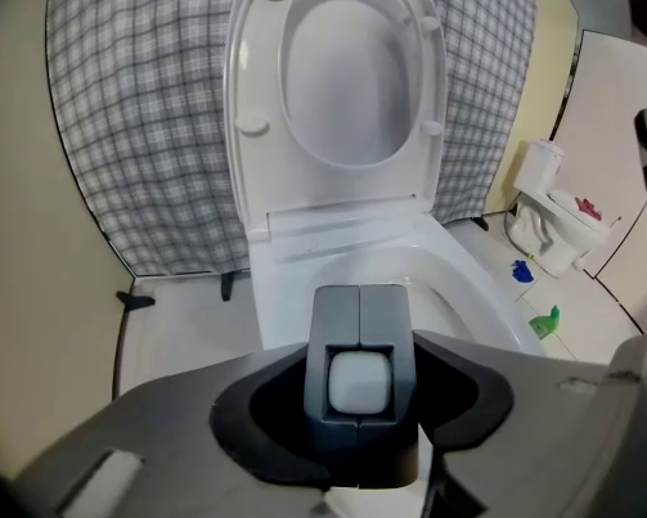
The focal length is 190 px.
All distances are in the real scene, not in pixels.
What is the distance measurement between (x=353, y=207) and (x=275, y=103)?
20.3 cm

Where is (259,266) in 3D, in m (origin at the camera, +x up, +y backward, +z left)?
(-0.012, -0.287, 0.095)

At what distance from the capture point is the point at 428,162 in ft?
1.02

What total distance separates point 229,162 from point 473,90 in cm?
87.6

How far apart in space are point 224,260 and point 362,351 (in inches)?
28.63

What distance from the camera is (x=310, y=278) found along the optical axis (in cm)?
28.2

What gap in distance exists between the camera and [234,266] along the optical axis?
735 millimetres

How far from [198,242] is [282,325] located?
0.57 metres

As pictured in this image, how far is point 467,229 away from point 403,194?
38.86 inches

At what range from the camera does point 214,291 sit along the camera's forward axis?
29.06 inches

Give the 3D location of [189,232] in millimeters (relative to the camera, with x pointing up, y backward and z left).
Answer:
(79, -597, 452)

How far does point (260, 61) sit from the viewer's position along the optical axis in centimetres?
16.2

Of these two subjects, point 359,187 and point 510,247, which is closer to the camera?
point 359,187

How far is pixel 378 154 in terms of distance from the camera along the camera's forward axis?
31.8cm

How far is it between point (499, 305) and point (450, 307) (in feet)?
0.33

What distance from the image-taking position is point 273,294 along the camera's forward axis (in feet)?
0.84

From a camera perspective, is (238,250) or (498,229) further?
(498,229)

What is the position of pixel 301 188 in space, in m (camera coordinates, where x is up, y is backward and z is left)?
(0.107, -0.284, 0.035)

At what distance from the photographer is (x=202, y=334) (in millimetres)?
619

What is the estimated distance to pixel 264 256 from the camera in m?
0.30

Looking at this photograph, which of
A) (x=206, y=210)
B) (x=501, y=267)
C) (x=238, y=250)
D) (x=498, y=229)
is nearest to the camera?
(x=206, y=210)

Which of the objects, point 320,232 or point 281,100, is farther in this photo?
point 320,232

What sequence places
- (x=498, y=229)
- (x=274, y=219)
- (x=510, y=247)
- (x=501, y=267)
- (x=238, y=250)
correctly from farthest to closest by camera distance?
(x=498, y=229) → (x=510, y=247) → (x=501, y=267) → (x=238, y=250) → (x=274, y=219)
